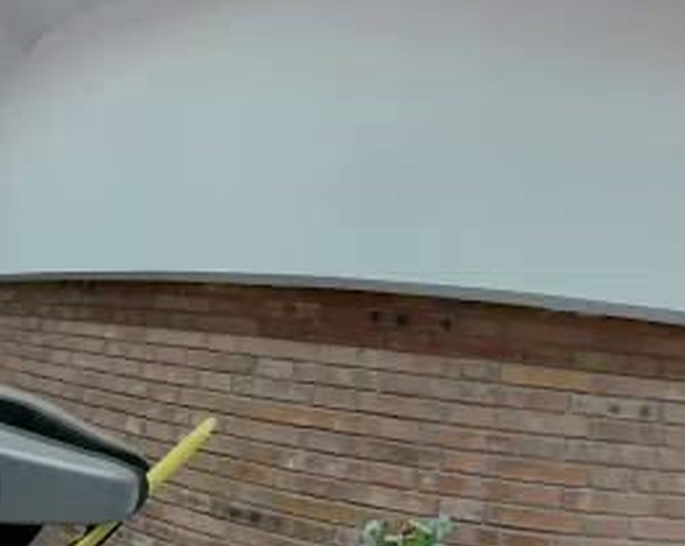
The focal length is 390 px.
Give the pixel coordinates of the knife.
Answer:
[179, 455]

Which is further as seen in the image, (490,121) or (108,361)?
(108,361)

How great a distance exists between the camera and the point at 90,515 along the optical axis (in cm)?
11.6

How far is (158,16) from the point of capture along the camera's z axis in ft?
4.782

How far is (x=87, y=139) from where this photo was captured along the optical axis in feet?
4.613

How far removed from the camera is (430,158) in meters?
1.043

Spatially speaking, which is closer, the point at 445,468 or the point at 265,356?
the point at 445,468

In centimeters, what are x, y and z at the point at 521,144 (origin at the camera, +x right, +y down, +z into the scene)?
(47.4, -35.7, 101.0)

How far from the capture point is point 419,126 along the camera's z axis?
1071 millimetres

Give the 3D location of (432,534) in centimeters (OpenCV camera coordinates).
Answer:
(17.5, 50.1, 64.3)

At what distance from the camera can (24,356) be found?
1447 mm

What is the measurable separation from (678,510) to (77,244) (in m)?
2.081

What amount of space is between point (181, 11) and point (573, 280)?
1675 millimetres

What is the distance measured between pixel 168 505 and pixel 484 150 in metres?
1.402

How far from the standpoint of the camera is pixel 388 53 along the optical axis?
1144mm

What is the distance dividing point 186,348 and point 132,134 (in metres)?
0.794

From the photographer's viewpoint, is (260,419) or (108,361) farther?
(108,361)

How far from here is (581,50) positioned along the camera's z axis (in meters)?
1.047
